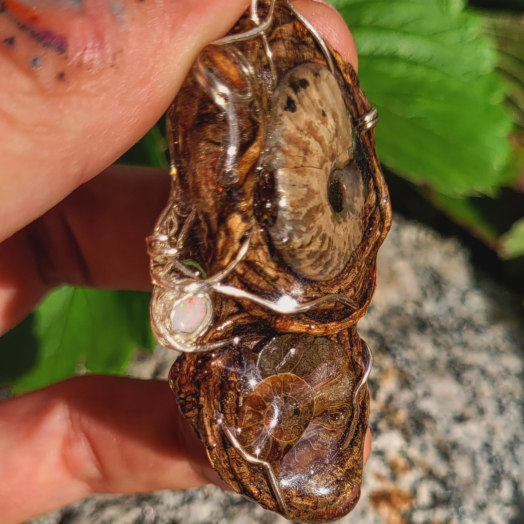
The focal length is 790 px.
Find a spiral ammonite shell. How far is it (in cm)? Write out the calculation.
Location: (314, 175)
Endpoints: (306, 63), (321, 278)
Apparent size = sqrt((321 - 306)^2 + (278 - 63)^2) = 216 px
Real size ≈ 3.1 cm
Distance = focal length * real size / apparent size = 790 * 3.1 / 216 = 11.3 cm
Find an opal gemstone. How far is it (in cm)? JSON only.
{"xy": [190, 314], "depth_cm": 11.2}
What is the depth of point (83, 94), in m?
0.104
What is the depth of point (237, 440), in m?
0.114
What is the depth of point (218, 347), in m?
0.115
